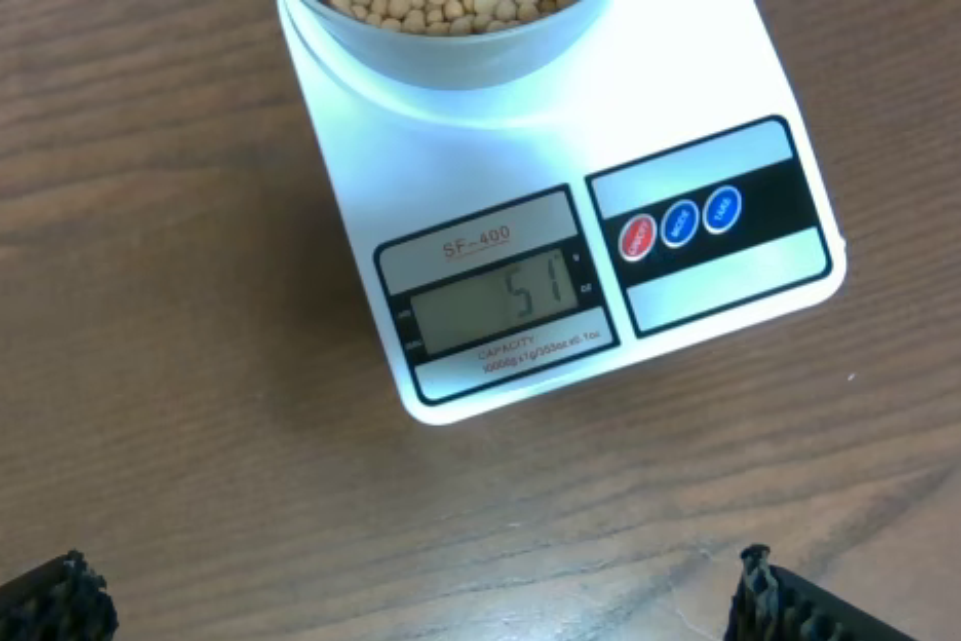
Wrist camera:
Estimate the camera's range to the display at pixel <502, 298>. 21.7 cm
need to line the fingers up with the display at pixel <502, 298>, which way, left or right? right
